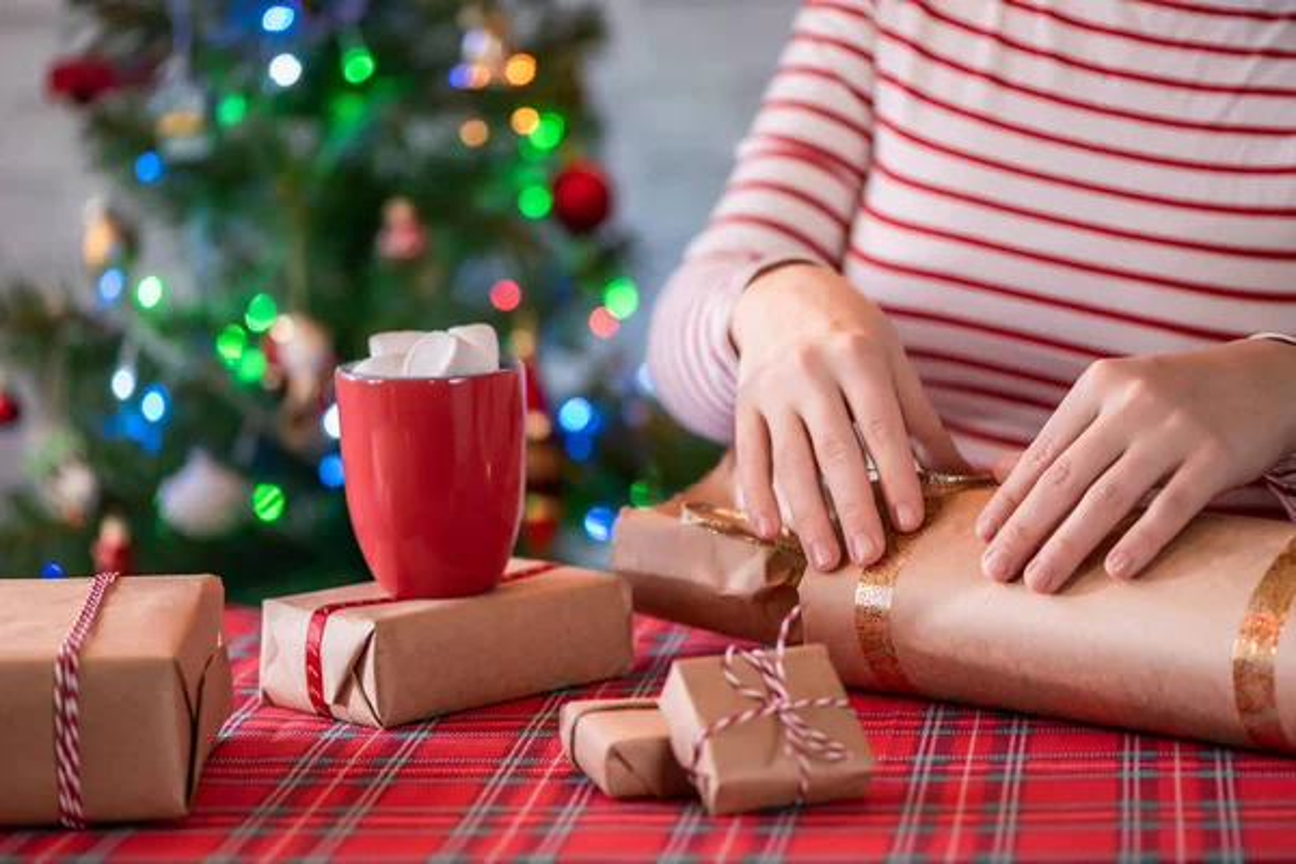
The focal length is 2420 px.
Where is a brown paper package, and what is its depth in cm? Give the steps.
Position in the image: (448, 649)
Edge pixels: (262, 666), (629, 627)
Size in pixels = √((629 − 262)² + (666 − 627)²) = 369 px
Actual size ≈ 18.8 cm
Distance = focal length × actual size ÷ size in pixels = 2420 × 18.8 ÷ 369 = 123.3 cm
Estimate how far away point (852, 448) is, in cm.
126.0
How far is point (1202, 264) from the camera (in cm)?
143.5
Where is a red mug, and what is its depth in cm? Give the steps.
Position in the image: (435, 476)
Edge pixels: (428, 379), (443, 597)
Size in pixels = √((443 − 428)² + (597 − 379)²) = 219 px
Actual size ≈ 11.1 cm
Distance = focal length × actual size ÷ size in pixels = 2420 × 11.1 ÷ 219 = 122.7 cm
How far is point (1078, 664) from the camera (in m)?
1.153
